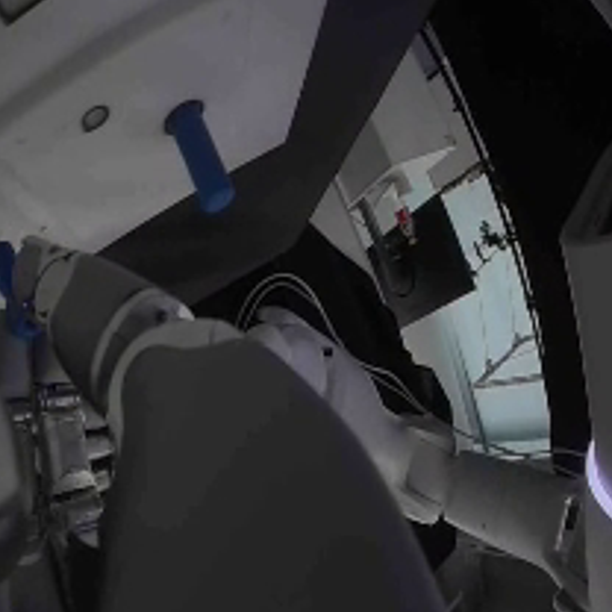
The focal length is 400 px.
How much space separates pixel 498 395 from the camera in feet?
11.977

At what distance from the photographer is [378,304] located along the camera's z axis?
1.593 metres

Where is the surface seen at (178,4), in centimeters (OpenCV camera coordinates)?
(-3.8, -9.2, 13.1)

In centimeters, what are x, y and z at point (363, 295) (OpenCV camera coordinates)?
(22.0, -3.4, 157.0)

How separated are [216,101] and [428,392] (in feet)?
5.061

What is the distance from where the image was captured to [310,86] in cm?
25.3

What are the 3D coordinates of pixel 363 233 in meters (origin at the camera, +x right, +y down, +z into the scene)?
(0.252, -0.247, 1.767)

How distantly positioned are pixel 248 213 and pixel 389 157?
1.239 metres

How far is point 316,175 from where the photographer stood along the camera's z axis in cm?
42.2

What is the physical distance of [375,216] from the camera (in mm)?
1793

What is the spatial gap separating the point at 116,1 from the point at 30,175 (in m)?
0.075

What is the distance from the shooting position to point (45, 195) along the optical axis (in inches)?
6.49

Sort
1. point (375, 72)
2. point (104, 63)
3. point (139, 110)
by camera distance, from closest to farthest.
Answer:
point (104, 63) → point (139, 110) → point (375, 72)

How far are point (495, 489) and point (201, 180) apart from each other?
499 mm

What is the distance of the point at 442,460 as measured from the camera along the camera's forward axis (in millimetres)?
560

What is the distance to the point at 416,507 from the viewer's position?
543mm

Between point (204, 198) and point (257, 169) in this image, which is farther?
point (257, 169)

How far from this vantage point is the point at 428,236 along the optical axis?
1728 mm

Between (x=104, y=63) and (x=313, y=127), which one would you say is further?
(x=313, y=127)

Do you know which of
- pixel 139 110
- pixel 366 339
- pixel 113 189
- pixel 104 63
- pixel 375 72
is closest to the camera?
pixel 104 63

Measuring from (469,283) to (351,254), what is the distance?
1.584ft

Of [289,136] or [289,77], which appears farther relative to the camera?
[289,136]

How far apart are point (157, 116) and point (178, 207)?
0.405ft
